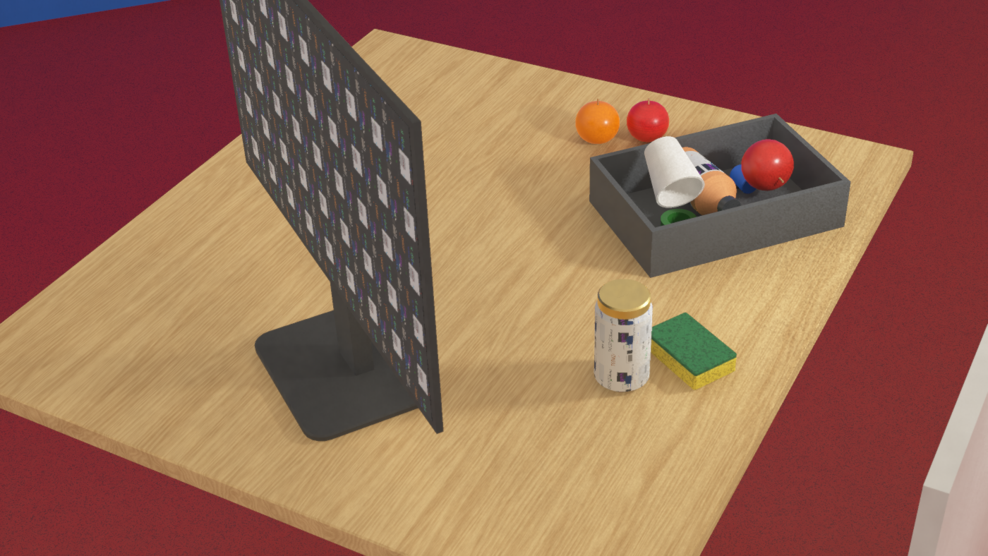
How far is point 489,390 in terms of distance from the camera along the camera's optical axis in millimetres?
1699

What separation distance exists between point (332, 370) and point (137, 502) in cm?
101.0

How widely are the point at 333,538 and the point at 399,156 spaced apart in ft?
1.610

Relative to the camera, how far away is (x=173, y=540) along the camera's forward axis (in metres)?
2.492

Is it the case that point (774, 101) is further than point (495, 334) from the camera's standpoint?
Yes

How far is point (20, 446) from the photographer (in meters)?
2.700

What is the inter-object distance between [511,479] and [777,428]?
3.988 ft

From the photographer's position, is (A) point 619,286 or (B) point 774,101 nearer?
(A) point 619,286

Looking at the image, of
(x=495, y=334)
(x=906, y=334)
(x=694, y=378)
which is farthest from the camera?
(x=906, y=334)

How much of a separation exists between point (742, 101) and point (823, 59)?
33.2 centimetres

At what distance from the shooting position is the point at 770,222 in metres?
1.892

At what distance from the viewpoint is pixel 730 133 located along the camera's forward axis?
6.667ft

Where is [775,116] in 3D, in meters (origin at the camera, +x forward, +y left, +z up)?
(2.047, -0.413, 0.237)

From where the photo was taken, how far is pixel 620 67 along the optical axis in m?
3.830

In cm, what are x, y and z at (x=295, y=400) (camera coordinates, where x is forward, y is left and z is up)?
(168.1, 23.9, -14.8)

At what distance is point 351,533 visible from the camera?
1.521 meters

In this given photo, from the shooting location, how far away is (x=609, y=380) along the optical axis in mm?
1676
